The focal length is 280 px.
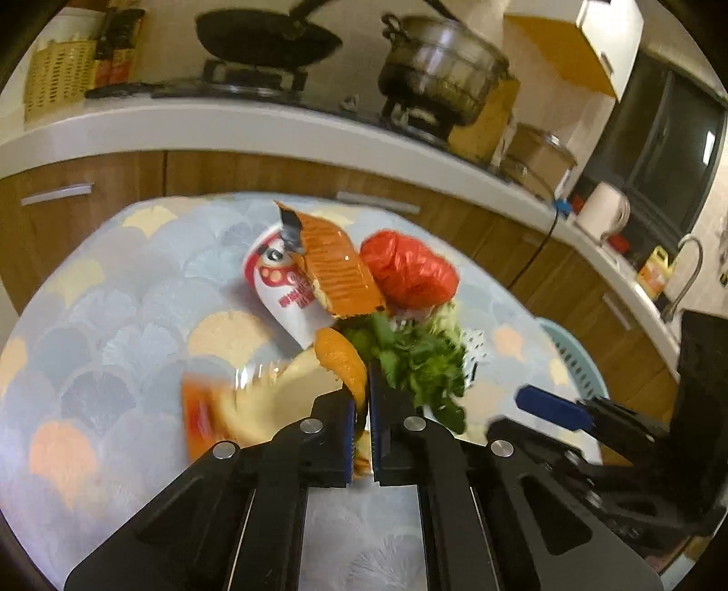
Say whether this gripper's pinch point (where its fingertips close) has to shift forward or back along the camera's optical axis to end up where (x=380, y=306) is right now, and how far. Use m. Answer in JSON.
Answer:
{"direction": "forward", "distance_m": 0.055}

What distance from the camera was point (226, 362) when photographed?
0.153m

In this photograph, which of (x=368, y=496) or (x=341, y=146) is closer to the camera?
(x=368, y=496)

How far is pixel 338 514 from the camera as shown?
115 mm

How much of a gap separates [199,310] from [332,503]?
147mm

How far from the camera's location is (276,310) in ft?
0.548

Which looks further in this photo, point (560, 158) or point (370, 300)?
point (560, 158)

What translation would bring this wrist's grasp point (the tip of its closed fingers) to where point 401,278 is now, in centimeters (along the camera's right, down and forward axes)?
(2.8, -5.2, 7.5)

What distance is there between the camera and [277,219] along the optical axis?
10.47 inches

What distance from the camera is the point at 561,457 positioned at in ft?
0.291

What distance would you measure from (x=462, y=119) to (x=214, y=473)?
2.493 ft

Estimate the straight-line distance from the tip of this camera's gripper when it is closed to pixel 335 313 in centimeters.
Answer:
4.0

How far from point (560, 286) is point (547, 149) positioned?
18.82 inches

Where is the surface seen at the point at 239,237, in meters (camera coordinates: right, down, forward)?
(-0.111, -0.057, 0.228)

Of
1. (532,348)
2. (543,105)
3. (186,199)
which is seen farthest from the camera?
(543,105)

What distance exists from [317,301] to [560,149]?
1.022 m

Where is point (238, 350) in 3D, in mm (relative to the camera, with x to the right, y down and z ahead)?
(-79, 31, 162)

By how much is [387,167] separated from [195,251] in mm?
266

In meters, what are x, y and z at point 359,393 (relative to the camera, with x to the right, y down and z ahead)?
(-0.002, 0.034, 0.100)

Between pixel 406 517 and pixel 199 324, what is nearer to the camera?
pixel 406 517

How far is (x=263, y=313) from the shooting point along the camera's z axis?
0.189 m

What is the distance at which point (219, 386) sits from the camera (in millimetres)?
140

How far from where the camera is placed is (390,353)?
0.155 m

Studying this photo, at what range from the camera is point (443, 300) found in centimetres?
21.7

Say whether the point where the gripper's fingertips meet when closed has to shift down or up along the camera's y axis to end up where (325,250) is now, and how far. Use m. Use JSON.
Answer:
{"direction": "up", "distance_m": 0.068}

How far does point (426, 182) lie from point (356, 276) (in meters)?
0.278

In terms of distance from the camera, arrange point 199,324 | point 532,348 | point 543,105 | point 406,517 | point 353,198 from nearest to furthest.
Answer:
point 406,517, point 199,324, point 532,348, point 353,198, point 543,105
